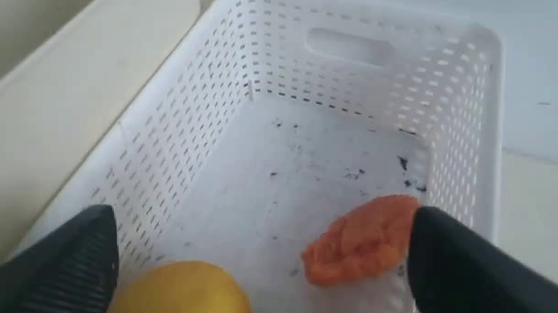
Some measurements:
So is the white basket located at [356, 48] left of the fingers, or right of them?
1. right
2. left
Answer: 1. right
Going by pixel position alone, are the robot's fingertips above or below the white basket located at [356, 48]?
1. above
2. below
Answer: 2. below
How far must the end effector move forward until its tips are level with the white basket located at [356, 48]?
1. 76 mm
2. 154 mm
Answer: 2. 154 mm
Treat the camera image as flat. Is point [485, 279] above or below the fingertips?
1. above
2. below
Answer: 2. below
